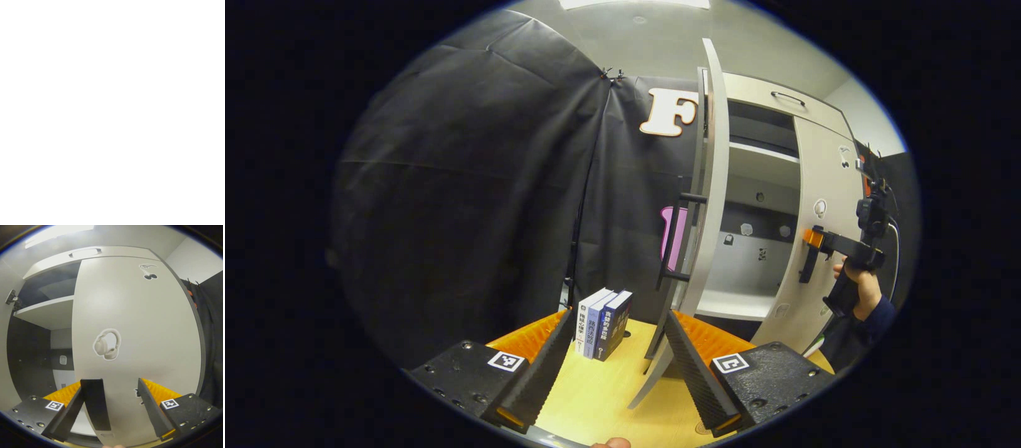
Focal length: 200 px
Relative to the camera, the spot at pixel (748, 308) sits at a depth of 38 centimetres.
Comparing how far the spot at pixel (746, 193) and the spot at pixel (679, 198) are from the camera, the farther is the spot at pixel (746, 193).
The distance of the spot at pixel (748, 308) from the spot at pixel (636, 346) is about 51 centimetres.
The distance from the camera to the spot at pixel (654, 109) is 65 centimetres.
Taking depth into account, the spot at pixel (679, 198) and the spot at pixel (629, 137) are 61 centimetres apart.
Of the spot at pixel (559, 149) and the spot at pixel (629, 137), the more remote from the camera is the spot at pixel (629, 137).
